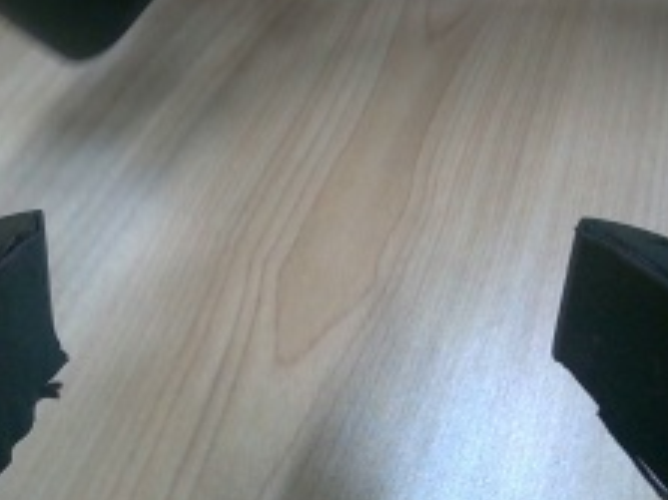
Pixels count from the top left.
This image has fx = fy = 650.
* **the spot at 157,154 distance to camera:** 17.5 centimetres
* **direct distance the spot at 618,483–the spot at 121,148:** 14.6 centimetres
* **direct distance the spot at 375,276–the spot at 157,154:** 6.8 centimetres
* **the spot at 34,157 distance to camera:** 16.6 centimetres
